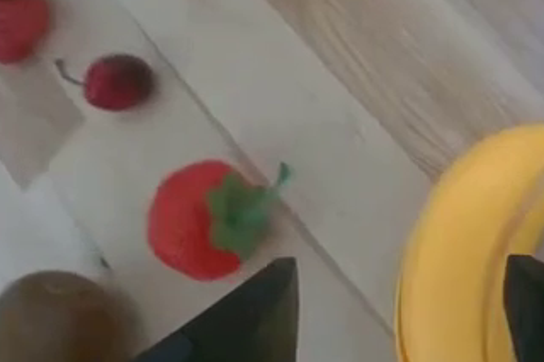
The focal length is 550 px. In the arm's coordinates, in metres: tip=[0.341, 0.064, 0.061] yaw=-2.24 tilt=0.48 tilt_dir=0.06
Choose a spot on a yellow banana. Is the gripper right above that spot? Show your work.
Yellow banana: at (497, 196)
Going straight down, the gripper lands at: (441, 251)
Offset right in the picture ~ 0.014 m
Offset up in the picture ~ 0.015 m
Picture right, in the arm's axes = (cos(yaw), sin(yaw)) = (cos(-2.24), sin(-2.24)) = (-0.620, -0.784)
Picture up, in the arm's axes = (-sin(yaw), cos(yaw)) = (0.784, -0.620)
Move = offset right * picture right + offset up * picture up = 0.014 * (-0.620, -0.784) + 0.015 * (0.784, -0.620) = (0.003, -0.020) m
Target = tip + move = (0.341, 0.064) + (0.003, -0.020) = (0.344, 0.044) m
Distance to move = sqrt(0.003**2 + (-0.020)**2) = 0.02022 m
Lined up (within 0.02 m)? 0.02022 >= 0.02, so no
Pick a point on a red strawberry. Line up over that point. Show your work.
Red strawberry: at (209, 209)
Going straight down, the gripper lands at: (441, 251)
Offset right in the picture ~ -0.071 m
Offset up in the picture ~ 0.010 m
Picture right, in the arm's axes = (cos(yaw), sin(yaw)) = (cos(-2.24), sin(-2.24)) = (-0.620, -0.784)
Picture up, in the arm's axes = (-sin(yaw), cos(yaw)) = (0.784, -0.620)
Move = offset right * picture right + offset up * picture up = -0.071 * (-0.620, -0.784) + 0.010 * (0.784, -0.620) = (0.052, 0.049) m
Target = tip + move = (0.341, 0.064) + (0.052, 0.049) = (0.393, 0.113) m
Distance to move = sqrt(0.052**2 + 0.049**2) = 0.071 m
Lined up already (within 0.02 m)? 0.071 >= 0.02, so no
